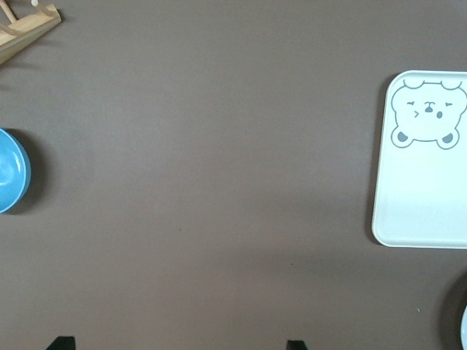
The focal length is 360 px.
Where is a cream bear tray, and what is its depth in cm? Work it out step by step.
Position in the image: (435, 195)
Edges: (433, 72), (433, 247)
Apparent size = 247 - 72 = 175 px
Real size ≈ 27.0 cm
Depth = focal length · real size / apparent size = 360 · 27.0 / 175 = 55.5 cm
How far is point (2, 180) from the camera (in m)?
0.554
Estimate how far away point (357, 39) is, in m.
0.527
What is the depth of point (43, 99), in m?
0.547
